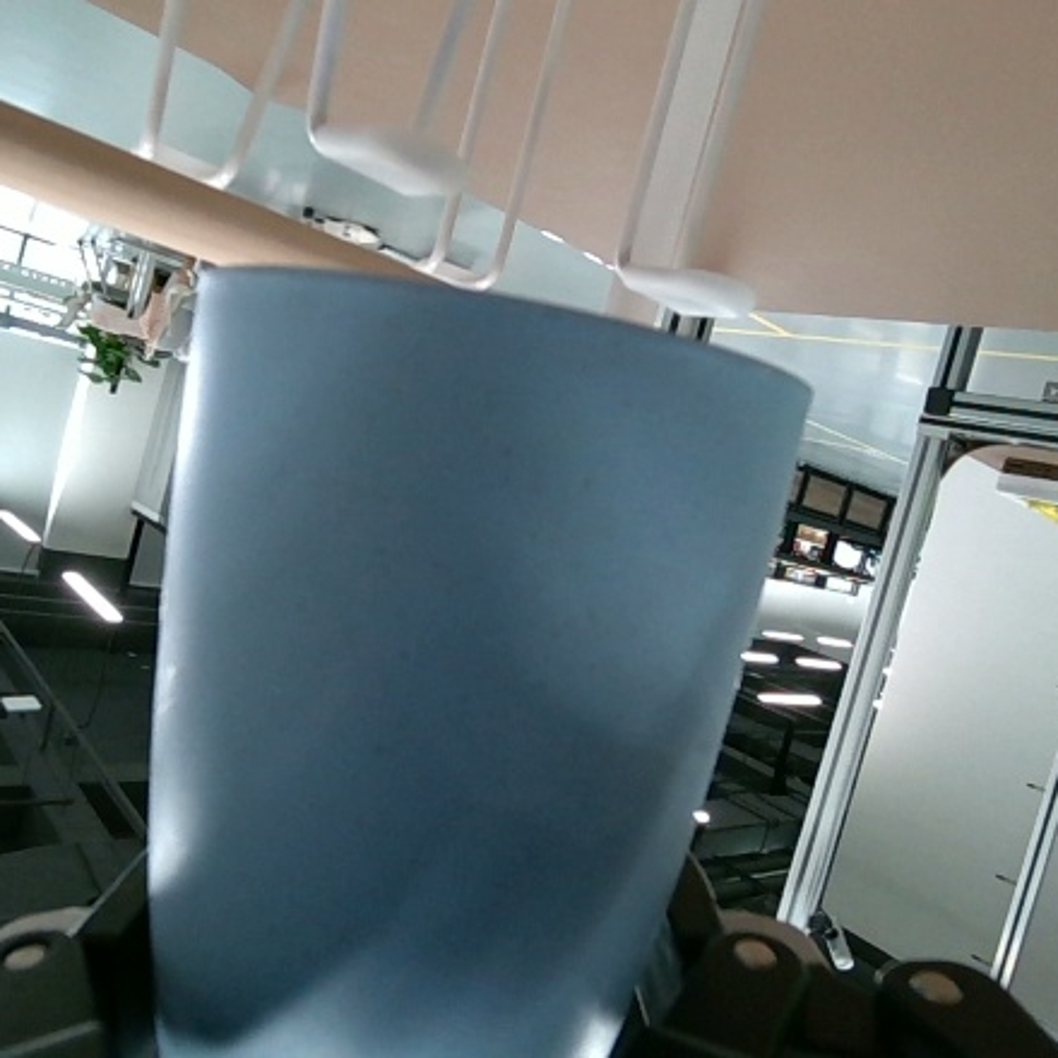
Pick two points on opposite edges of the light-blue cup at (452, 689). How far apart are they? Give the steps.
Actual size ≈ 6.4 cm
Endpoints: (158, 654), (723, 722)
Size in the image = √((723 - 158)² + (722 - 654)²) = 569 px
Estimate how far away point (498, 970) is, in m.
0.10
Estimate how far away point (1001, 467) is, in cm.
126.4
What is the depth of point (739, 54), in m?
0.23
